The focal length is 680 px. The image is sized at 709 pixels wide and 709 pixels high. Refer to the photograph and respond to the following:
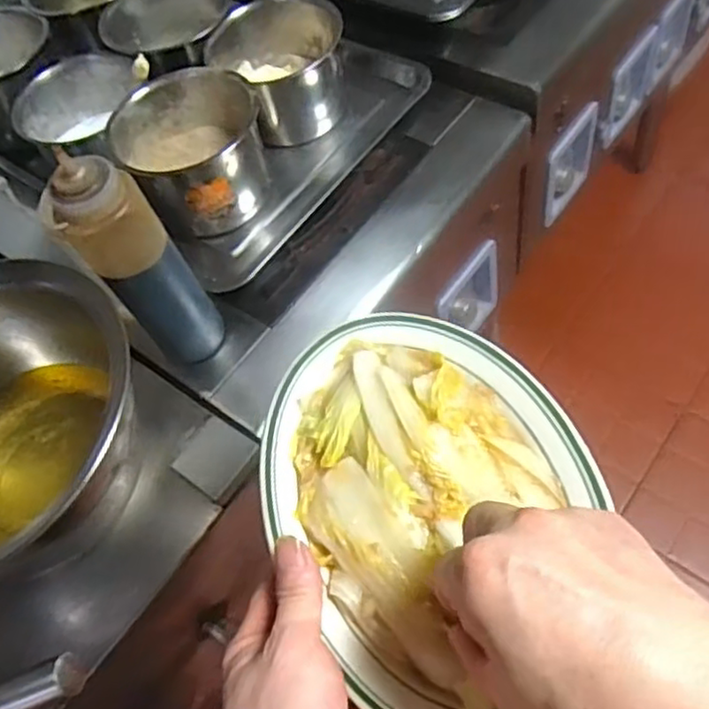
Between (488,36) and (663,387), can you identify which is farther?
(663,387)

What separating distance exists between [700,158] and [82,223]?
1.582 metres

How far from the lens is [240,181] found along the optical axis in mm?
764

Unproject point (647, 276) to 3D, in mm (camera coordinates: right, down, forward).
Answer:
(668, -178, 1548)

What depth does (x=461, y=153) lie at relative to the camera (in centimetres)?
79.3

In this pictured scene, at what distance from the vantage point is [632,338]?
1.485 meters

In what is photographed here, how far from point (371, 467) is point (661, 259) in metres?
1.403

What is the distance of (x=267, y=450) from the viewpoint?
40.2 centimetres

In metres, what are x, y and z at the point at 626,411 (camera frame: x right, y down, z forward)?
(0.561, 0.118, 1.405)

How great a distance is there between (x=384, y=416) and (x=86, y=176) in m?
0.312

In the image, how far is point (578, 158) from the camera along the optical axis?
1035 millimetres

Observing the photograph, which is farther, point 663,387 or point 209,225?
point 663,387

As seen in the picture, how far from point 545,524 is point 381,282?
1.635 ft

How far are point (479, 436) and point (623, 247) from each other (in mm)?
1378

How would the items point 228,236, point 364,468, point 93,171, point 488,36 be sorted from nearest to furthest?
point 364,468
point 93,171
point 228,236
point 488,36

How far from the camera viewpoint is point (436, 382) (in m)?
0.405

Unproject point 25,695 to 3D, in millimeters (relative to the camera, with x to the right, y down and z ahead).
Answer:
(-248, 257, 516)

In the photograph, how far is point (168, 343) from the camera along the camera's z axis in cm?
68.8

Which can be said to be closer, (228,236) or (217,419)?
(217,419)

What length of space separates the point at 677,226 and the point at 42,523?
1543 millimetres

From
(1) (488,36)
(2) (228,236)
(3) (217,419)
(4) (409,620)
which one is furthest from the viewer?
(1) (488,36)

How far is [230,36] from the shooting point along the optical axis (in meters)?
0.798

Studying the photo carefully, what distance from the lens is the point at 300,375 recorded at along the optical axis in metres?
0.426
